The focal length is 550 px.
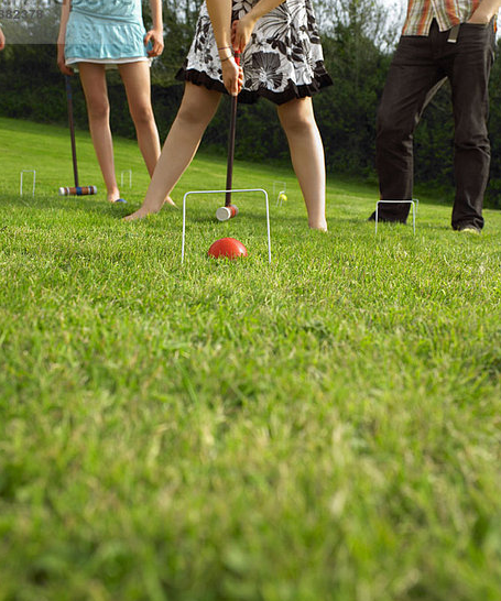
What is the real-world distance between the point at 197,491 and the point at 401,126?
4177 mm

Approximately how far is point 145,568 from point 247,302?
1.10 meters

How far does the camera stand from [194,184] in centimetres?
967

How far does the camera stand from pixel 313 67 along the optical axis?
136 inches

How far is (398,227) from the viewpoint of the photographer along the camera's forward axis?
3.94 m

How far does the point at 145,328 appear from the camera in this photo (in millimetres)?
1387

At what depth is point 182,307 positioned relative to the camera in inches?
63.3

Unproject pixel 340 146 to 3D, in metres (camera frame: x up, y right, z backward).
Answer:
(5.44, 3.20, -19.45)

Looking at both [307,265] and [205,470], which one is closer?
[205,470]

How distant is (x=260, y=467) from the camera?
2.78ft

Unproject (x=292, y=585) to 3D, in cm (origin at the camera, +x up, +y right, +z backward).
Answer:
(-33, 5, -64)

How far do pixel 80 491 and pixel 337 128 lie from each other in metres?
19.9

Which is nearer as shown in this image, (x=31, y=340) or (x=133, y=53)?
(x=31, y=340)

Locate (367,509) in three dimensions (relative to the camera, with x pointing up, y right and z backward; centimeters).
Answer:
(-29, 16, -77)

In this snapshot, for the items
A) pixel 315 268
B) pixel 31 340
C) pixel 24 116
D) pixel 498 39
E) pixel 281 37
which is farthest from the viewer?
pixel 24 116

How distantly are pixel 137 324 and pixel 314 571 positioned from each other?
881mm

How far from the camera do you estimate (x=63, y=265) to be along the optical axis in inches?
81.0

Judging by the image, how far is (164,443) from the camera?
0.93m

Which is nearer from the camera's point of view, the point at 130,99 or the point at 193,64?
the point at 193,64

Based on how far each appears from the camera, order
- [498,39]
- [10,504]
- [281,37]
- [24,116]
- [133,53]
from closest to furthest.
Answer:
[10,504] < [281,37] < [133,53] < [498,39] < [24,116]

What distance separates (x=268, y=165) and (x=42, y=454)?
20.0 m

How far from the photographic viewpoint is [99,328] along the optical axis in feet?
4.50

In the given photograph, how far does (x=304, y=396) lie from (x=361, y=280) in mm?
1078
